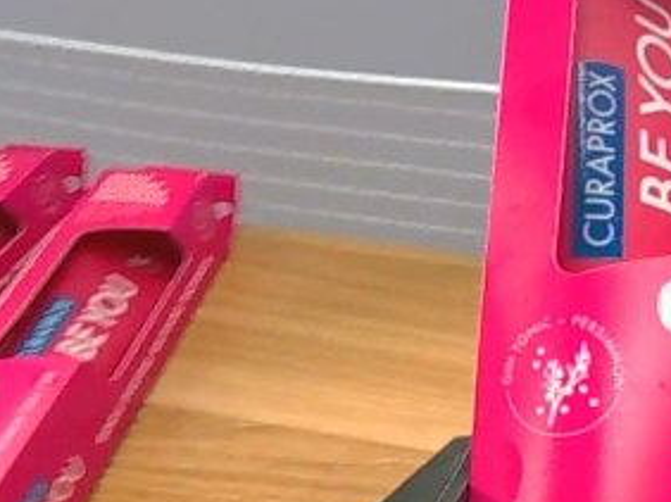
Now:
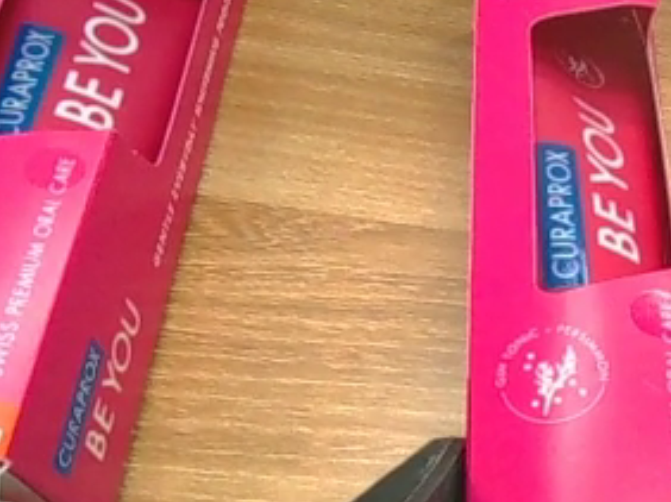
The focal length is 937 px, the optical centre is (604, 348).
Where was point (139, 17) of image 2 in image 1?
[132, 292]
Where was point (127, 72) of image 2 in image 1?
[114, 325]
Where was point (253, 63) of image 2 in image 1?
[205, 322]
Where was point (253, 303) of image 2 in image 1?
[162, 469]
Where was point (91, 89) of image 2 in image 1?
[86, 334]
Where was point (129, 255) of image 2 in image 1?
[81, 431]
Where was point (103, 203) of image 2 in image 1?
[66, 397]
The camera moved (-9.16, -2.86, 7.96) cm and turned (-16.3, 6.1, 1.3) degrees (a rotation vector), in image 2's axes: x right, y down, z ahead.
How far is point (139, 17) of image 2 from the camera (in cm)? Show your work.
In image 1: (132, 292)
Lens distortion: small
With the camera's turn undone = (132, 292) rotated by (16.3, -6.1, -1.3) degrees = (-40, 12)
Parallax in x = -40 - 139 = -179 px
Pixels from centre = -40 - 604 = -644 px
Depth = (focal length · move right - pixels from centre · move ahead) / parallax = (937 · (-9.16) - (-644) · 7.96) / (-179) = (-8582.92 - (-5126.24)) / (-179) = -3456.68 / (-179) = 19.3 cm
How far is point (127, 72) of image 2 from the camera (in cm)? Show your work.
In image 1: (114, 325)
Lens distortion: small
With the camera's turn undone = (114, 325) rotated by (16.3, -6.1, -1.3) degrees = (-54, 52)
Parallax in x = -54 - 127 = -181 px
Pixels from centre = -54 - 604 = -658 px
Depth = (focal length · move right - pixels from centre · move ahead) / parallax = (937 · (-9.16) - (-658) · 7.96) / (-181) = (-8582.92 - (-5237.68)) / (-181) = -3345.24 / (-181) = 18.5 cm
